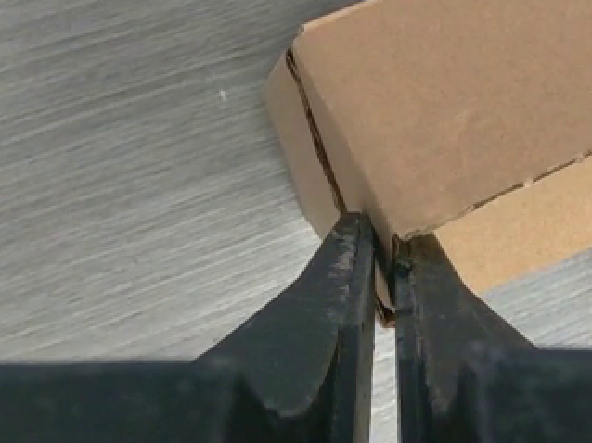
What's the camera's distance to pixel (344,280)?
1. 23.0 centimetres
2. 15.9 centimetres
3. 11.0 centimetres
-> 3
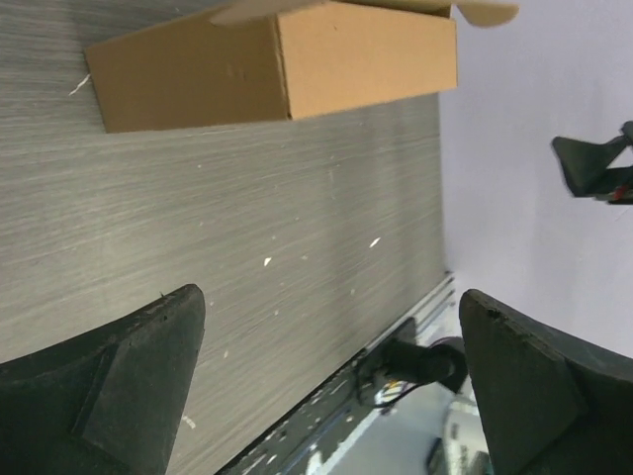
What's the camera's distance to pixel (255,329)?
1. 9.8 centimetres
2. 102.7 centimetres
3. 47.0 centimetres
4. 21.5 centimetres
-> 3
